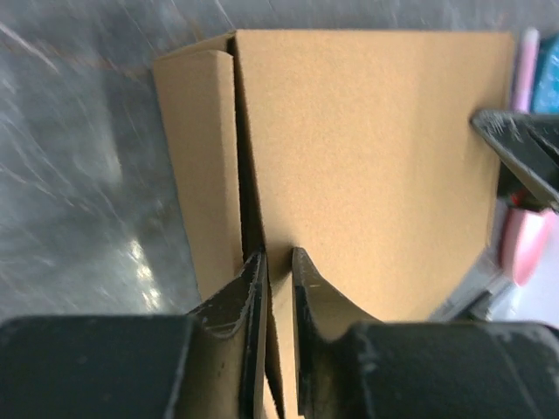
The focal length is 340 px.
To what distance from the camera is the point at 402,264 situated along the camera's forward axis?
222mm

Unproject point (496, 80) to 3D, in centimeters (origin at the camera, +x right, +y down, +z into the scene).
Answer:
(16.3, -10.0, 26.0)

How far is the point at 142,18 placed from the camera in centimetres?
14.5

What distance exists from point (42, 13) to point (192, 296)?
0.143 m

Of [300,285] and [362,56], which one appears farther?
[362,56]

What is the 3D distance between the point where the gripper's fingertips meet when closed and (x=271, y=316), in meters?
0.027

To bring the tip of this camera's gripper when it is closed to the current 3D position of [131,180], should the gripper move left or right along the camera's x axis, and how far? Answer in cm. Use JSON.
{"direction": "left", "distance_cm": 6.9}

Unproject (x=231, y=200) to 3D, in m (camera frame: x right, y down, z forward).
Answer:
(-0.019, -0.004, 0.125)

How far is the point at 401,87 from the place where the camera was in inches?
6.92

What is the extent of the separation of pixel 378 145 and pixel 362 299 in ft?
0.285

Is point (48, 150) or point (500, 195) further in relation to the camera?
point (500, 195)

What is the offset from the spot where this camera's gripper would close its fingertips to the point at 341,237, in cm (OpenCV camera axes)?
(2.9, -0.5, 1.8)

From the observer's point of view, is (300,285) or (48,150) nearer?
(300,285)

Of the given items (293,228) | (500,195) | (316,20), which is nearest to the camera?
(293,228)

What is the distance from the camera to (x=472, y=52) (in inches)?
8.78

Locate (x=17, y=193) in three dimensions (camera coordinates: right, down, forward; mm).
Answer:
(-103, -7, 131)

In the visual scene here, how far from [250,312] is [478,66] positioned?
0.240 meters

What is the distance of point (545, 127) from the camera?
0.757 ft

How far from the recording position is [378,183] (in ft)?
0.590

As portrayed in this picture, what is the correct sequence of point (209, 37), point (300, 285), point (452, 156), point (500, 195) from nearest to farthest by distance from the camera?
point (300, 285)
point (209, 37)
point (452, 156)
point (500, 195)

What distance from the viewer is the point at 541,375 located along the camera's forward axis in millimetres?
31

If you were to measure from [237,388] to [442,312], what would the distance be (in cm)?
46.2

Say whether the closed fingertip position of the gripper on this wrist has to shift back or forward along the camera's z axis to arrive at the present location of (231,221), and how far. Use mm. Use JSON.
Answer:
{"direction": "back", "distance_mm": 21}

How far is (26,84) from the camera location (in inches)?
4.92

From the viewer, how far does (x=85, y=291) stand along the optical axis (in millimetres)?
154

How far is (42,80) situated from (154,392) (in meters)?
0.142

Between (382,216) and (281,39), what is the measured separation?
0.361 feet
